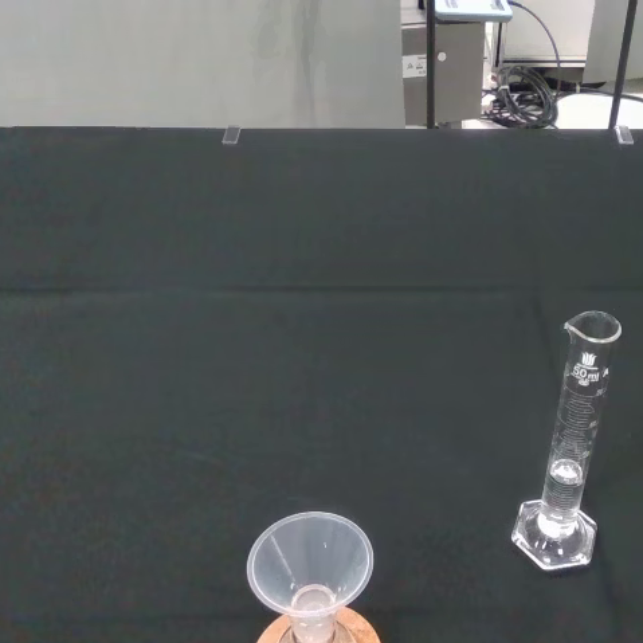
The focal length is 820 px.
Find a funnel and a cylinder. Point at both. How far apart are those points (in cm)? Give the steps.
Funnel: pixel (312, 561), depth ≈ 43.9 cm
Cylinder: pixel (576, 444), depth ≈ 51.9 cm
Offset in the image plane ≈ 16.4 cm
Depth offset = 51.9 - 43.9 = 8.0 cm
Distance = √(offset in the image plane² + depth offset²) = √(16.4² + 8.0²) = 18.2 cm
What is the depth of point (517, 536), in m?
0.588
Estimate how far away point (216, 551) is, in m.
0.576
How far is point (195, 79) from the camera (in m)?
2.064
